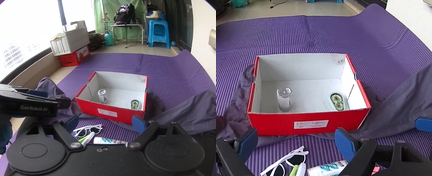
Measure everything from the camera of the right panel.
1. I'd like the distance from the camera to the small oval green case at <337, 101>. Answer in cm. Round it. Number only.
51
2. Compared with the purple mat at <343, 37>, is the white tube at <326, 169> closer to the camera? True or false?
true
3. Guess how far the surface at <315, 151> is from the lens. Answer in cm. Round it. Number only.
41
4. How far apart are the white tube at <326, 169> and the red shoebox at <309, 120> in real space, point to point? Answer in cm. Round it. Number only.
12
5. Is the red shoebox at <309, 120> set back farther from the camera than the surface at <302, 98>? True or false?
false
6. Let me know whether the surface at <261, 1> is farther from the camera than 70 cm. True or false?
true
